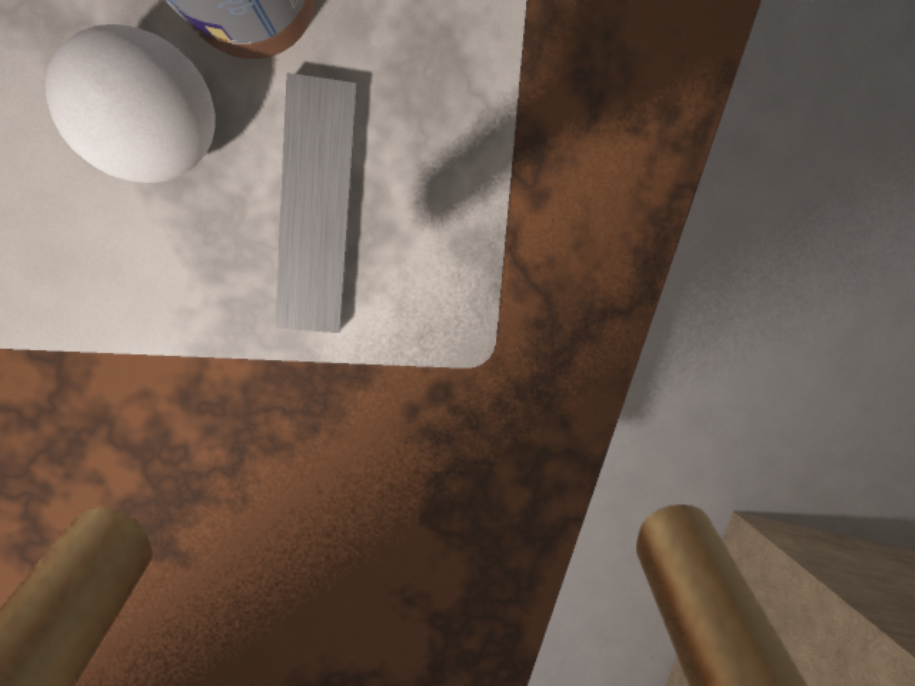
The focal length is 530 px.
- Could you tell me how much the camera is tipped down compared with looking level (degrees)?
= 77
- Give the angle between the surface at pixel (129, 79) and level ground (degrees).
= 23
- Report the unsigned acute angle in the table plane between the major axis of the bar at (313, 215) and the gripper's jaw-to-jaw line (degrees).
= 84
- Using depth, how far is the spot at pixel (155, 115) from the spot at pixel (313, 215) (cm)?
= 5
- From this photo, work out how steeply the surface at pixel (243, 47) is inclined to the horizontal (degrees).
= 89
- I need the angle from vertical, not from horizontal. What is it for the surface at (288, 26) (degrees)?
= 1
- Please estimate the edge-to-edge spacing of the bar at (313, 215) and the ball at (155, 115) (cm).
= 2
